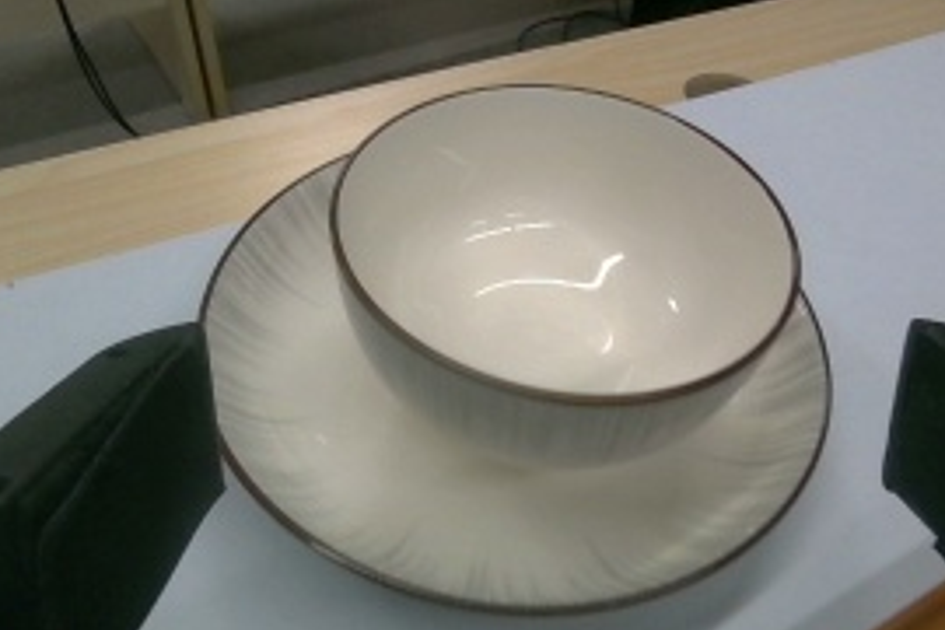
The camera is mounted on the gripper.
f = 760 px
In this image, is the bowl narrower than 6 centimeters? Write 1 for yes and 0 for no. 0
I need to know which is nearer the camera, the saucer or the bowl. Tell me briefly. The saucer is nearer the lens.
